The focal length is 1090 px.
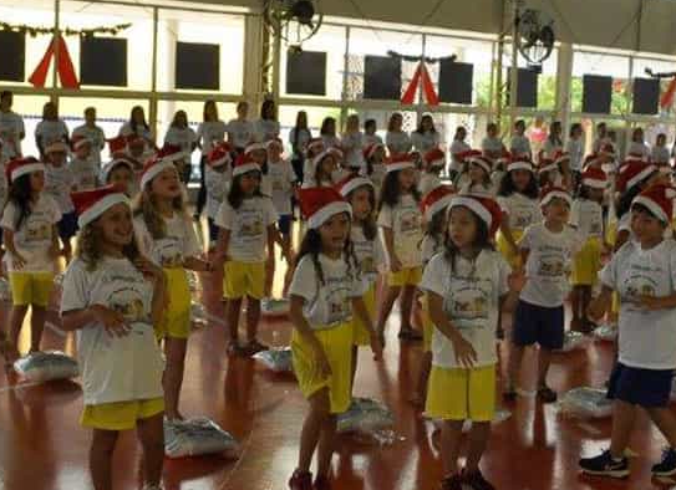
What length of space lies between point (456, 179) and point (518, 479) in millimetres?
6531

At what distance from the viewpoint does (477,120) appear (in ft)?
76.0

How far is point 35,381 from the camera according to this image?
7.53 metres

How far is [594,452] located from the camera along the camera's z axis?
20.7 feet

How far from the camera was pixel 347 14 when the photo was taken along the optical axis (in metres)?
20.7

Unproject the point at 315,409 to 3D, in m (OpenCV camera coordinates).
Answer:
(-0.11, 0.78, 5.14)

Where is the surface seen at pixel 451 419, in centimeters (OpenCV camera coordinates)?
(55, 85, 524)

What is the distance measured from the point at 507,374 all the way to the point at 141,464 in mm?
2829

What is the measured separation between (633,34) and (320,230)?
21.6 meters

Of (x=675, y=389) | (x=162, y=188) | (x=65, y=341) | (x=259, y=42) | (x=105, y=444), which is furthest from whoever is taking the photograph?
(x=259, y=42)

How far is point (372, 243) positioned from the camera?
23.4 feet

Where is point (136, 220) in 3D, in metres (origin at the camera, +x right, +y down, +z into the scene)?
(-1.09, -0.13, 6.05)

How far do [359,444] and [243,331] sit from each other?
3.10 metres

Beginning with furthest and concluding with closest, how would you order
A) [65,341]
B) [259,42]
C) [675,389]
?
[259,42] → [65,341] → [675,389]

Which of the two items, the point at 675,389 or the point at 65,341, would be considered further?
the point at 65,341

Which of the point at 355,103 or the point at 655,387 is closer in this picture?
the point at 655,387

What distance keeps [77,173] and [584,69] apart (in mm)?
15483

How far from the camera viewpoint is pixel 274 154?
1281cm

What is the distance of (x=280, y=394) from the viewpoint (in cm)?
742

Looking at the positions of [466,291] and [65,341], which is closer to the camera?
[466,291]

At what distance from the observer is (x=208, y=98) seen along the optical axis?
19947mm

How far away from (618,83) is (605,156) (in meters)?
11.7

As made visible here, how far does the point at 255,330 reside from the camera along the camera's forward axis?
8535 millimetres
